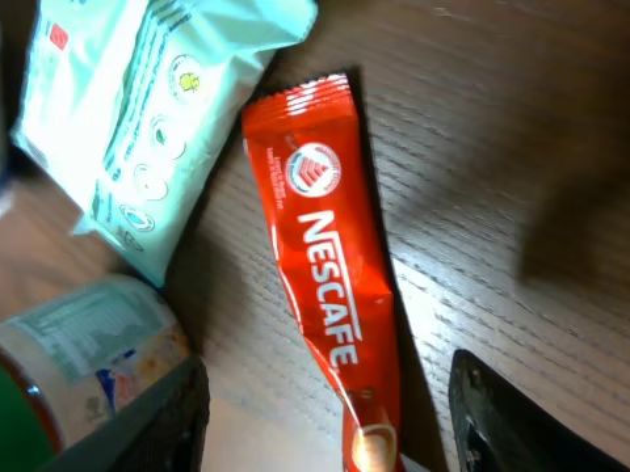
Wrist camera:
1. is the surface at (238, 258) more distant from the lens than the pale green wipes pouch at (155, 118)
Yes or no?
Yes
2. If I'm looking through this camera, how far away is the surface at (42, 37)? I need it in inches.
About 4.8in
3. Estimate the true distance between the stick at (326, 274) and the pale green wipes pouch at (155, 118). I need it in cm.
About 6.2cm
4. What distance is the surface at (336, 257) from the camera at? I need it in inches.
About 4.6in
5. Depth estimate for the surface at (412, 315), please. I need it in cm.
About 12.7cm
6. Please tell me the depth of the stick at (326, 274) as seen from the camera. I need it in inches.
About 4.7in
